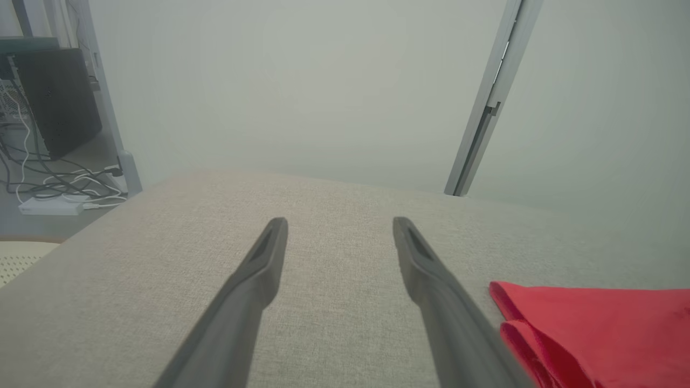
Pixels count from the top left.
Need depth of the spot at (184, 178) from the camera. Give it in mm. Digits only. 413
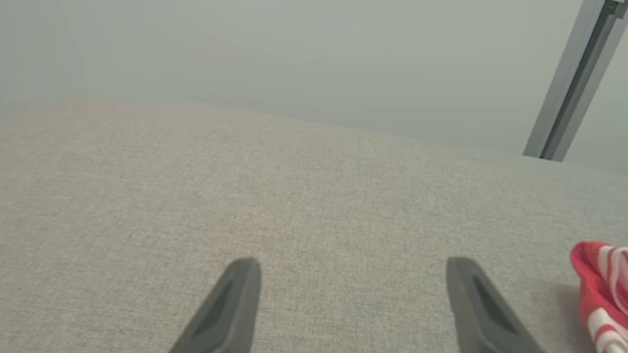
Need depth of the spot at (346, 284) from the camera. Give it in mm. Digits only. 232
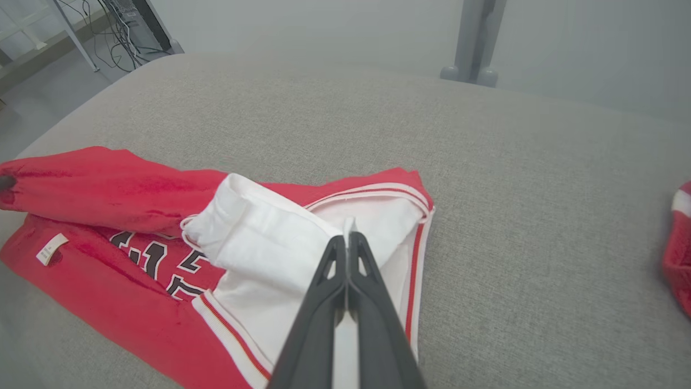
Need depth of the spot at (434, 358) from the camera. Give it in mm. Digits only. 155
